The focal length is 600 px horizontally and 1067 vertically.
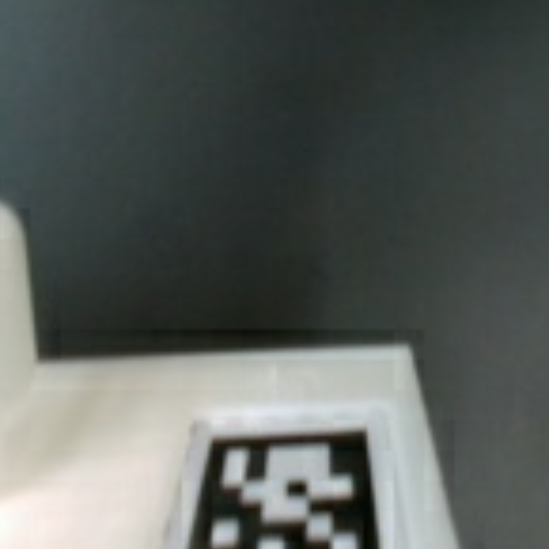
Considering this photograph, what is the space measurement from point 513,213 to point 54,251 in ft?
0.315

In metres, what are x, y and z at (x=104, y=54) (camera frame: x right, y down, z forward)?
(-0.033, -0.024, 0.123)

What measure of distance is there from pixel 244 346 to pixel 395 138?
4.1 cm

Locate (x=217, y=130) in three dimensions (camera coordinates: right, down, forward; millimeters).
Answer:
(-11, -16, 124)

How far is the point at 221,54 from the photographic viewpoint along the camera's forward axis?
0.121 meters

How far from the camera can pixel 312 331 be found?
0.130 meters

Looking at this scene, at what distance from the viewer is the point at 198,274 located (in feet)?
0.424

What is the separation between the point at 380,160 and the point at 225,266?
3.5 centimetres

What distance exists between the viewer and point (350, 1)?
11.8cm

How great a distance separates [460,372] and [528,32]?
43 millimetres

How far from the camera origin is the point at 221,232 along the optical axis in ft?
0.418

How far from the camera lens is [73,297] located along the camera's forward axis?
0.131 meters

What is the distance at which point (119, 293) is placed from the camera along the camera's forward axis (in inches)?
5.14

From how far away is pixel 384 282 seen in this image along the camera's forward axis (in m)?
0.127

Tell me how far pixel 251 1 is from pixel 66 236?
4.7 cm

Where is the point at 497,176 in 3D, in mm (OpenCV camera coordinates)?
(47, -12, 122)

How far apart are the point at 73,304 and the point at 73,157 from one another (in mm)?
18

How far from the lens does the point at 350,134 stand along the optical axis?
12.2 centimetres
